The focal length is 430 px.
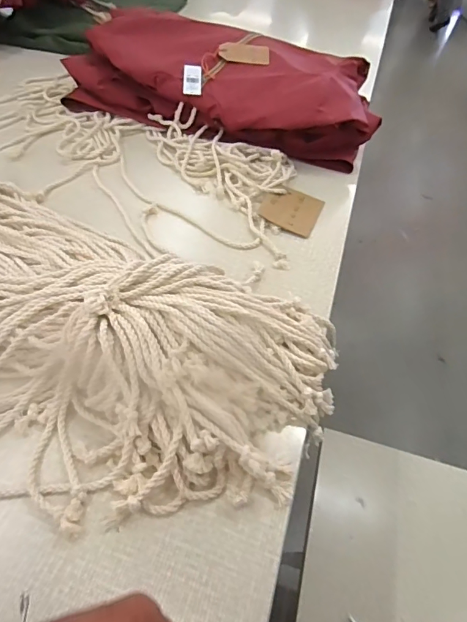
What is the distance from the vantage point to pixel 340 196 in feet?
2.48

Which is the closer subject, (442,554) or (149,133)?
(442,554)

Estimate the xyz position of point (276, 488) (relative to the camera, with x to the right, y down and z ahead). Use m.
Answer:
(0.040, 0.166, 0.407)

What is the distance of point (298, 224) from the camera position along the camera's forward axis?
2.210 ft

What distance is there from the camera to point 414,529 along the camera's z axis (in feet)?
2.23

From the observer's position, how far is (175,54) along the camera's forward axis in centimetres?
80.1

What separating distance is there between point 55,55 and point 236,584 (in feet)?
3.91

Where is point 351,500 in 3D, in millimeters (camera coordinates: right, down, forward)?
(185, 299, 691)

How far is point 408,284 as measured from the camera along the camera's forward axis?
177.0 cm

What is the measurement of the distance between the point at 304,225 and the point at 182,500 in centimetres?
44.7

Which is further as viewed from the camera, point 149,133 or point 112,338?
point 149,133

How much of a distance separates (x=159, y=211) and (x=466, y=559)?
27.70 inches

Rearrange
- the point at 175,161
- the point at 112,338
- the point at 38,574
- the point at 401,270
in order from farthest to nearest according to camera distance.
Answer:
the point at 401,270 → the point at 175,161 → the point at 112,338 → the point at 38,574

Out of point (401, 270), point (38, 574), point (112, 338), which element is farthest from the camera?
point (401, 270)

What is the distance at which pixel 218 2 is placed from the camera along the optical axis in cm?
191.5

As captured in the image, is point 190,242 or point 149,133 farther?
point 149,133

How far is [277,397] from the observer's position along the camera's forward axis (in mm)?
449

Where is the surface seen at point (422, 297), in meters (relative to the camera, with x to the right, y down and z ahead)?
(0.760, -0.057, 1.743)

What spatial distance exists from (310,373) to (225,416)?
120mm

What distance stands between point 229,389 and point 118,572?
18.1 centimetres

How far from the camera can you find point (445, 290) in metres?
1.71

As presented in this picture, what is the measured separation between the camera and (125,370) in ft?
1.38

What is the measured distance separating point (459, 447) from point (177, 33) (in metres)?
1.28
